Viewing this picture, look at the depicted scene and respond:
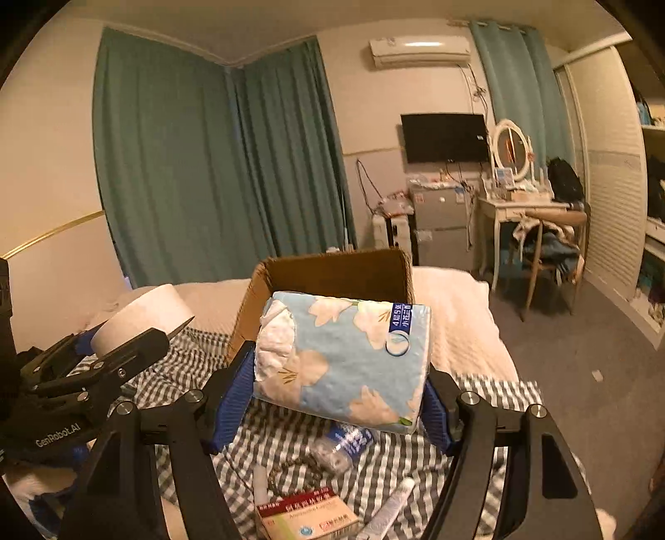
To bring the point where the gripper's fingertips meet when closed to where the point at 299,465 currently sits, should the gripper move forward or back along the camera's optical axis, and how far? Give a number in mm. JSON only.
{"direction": "forward", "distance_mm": 176}

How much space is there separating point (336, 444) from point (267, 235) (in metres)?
2.335

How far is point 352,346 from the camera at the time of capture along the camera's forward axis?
0.290 feet

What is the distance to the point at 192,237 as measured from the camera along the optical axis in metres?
1.523

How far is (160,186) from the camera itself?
1.216 m

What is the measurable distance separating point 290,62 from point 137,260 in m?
2.125

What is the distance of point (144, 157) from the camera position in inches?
41.92

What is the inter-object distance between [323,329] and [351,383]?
2.2 cm

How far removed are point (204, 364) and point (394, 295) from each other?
17.38 inches

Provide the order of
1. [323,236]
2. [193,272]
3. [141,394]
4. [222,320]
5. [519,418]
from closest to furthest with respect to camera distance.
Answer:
[519,418] < [141,394] < [222,320] < [193,272] < [323,236]

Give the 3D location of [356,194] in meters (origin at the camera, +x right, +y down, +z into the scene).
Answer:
(0.208, -0.725, 2.138)

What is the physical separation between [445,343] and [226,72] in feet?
9.178

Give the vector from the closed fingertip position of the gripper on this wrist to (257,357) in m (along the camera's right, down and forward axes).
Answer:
(-0.031, -0.006, -0.035)

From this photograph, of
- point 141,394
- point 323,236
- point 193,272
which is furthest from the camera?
point 323,236

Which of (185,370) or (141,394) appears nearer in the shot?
(141,394)

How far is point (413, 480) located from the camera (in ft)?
0.824

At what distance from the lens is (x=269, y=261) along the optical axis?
1.538 feet

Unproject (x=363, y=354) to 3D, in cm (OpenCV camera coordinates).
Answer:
(1.1, 2.7, 8.7)

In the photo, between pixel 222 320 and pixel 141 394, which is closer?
pixel 141 394

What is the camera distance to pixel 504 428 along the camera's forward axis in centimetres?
6.2

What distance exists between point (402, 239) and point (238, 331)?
1581mm

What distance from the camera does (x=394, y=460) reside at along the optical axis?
0.965 feet

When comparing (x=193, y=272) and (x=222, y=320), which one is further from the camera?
(x=193, y=272)

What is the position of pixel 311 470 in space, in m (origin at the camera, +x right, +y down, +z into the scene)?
(-0.031, 0.281, 0.297)

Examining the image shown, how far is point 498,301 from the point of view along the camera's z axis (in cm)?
156.8

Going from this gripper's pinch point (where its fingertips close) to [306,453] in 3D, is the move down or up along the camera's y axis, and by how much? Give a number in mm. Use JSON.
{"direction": "down", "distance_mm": 231}

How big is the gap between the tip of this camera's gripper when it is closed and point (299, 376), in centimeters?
4.4
